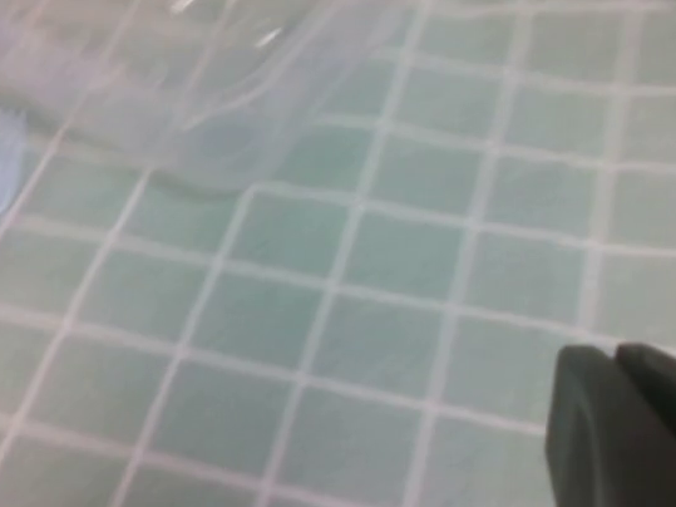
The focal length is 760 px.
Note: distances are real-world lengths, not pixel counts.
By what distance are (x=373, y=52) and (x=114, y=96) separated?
122 millimetres

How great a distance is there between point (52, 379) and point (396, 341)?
128mm

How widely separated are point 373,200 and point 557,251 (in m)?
0.075

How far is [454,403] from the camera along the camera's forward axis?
10.42 inches

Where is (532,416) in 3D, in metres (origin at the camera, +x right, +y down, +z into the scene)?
(0.066, 0.055, 0.261)

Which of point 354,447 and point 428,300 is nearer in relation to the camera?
point 354,447

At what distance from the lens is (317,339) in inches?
11.06

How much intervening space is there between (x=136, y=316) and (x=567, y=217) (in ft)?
0.566

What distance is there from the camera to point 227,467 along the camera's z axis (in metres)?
0.256

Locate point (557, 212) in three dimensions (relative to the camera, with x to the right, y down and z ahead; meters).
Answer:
(0.087, -0.016, 0.304)

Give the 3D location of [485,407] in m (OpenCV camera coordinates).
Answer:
(0.051, 0.053, 0.263)

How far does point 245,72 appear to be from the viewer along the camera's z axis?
1.162 feet

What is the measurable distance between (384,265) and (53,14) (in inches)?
8.71

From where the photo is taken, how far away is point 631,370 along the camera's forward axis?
10.4 centimetres

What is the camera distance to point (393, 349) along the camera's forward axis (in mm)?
277

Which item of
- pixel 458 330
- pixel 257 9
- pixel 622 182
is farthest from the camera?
pixel 257 9

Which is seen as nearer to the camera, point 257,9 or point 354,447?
point 354,447

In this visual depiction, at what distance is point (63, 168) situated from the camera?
0.330 m

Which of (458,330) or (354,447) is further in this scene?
(458,330)

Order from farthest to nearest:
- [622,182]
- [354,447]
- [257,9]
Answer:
[257,9] > [622,182] > [354,447]

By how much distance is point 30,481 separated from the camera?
0.844 ft

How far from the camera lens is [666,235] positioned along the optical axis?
295mm

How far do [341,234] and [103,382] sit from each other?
107mm
